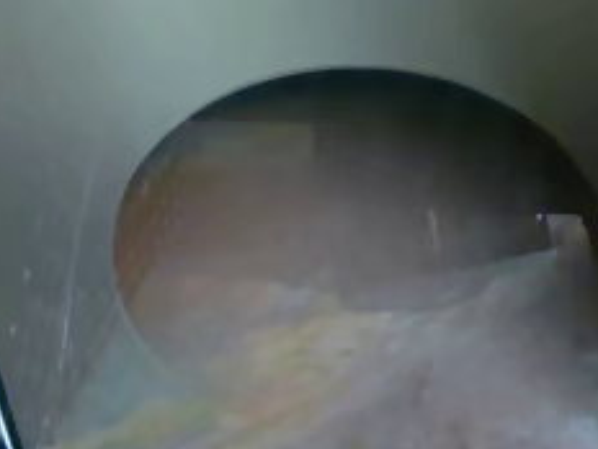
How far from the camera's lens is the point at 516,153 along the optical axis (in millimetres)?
73

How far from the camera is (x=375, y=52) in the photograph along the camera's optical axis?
0.225ft

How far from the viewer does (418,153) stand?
0.07 meters

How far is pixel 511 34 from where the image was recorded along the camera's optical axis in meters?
0.07

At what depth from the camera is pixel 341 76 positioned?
2.77 inches

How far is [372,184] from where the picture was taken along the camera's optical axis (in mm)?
77

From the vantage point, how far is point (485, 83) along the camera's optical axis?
6.9 centimetres

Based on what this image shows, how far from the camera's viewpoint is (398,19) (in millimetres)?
67

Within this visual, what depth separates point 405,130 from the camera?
0.07 m

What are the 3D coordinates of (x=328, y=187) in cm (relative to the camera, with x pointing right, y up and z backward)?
(0.3, 0.4, -7.7)
